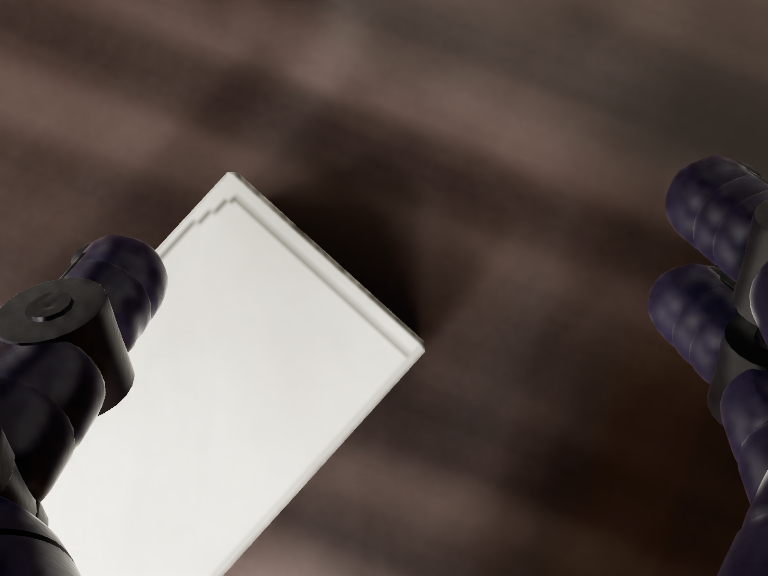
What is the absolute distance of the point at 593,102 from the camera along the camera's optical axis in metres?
0.149

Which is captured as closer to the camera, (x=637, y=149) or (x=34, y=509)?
(x=34, y=509)

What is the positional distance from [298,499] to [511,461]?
0.140 ft

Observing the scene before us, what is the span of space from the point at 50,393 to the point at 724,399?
0.071 m

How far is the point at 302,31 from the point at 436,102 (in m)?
0.031

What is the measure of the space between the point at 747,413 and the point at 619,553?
0.260 feet

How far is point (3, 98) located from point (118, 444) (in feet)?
0.261

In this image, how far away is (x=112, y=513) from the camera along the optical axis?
0.120 metres

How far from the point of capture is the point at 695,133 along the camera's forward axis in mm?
148

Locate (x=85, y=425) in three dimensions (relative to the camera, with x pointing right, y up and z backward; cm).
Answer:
(-3.1, -1.4, -7.7)

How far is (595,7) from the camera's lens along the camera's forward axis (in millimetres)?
150

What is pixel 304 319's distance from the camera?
0.121 m

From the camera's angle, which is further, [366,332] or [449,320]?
[449,320]

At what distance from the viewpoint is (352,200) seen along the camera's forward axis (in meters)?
0.149

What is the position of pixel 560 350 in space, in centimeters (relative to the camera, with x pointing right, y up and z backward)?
(3.5, -1.2, -14.6)

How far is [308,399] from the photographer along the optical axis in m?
0.121

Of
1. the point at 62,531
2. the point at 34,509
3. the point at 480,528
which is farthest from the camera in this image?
the point at 480,528

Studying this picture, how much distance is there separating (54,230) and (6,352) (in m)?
0.081

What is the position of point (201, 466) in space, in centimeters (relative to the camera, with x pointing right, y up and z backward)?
(-3.0, -2.9, -12.0)

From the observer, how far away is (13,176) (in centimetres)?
15.0

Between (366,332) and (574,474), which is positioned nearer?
(366,332)

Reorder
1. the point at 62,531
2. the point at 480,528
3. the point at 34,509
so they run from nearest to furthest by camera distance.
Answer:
1. the point at 34,509
2. the point at 62,531
3. the point at 480,528

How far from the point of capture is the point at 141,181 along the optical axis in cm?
15.0
